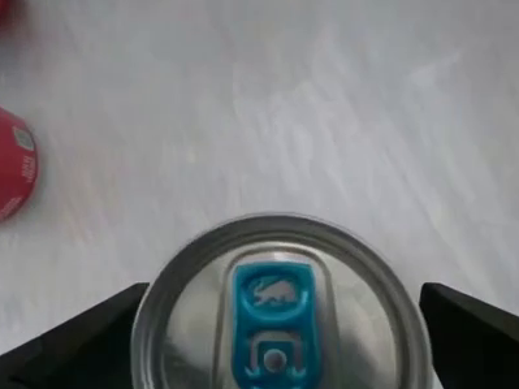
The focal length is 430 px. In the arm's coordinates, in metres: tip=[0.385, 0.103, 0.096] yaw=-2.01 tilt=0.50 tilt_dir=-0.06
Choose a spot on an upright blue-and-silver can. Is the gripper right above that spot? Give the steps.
Upright blue-and-silver can: at (280, 345)
Where the gripper would land: (294, 305)
Gap right in the image ~ 0.001 m
Gap up in the image ~ -0.005 m
Image right, in the arm's axes = (cos(yaw), sin(yaw)) = (cos(-2.01), sin(-2.01)) = (-0.425, -0.905)
Image up, in the arm's axes = (-sin(yaw), cos(yaw)) = (0.905, -0.425)
Move = gap right * image right + gap up * image up = 0.001 * (-0.425, -0.905) + (-0.005) * (0.905, -0.425) = (-0.005, 0.001) m
New position = tip + move = (0.385, 0.103) + (-0.005, 0.001) = (0.380, 0.104) m
Distance to move = sqrt((-0.005)**2 + 0.001**2) = 0.005 m
Lined up (within 0.02 m)? 0.005 < 0.02, so yes
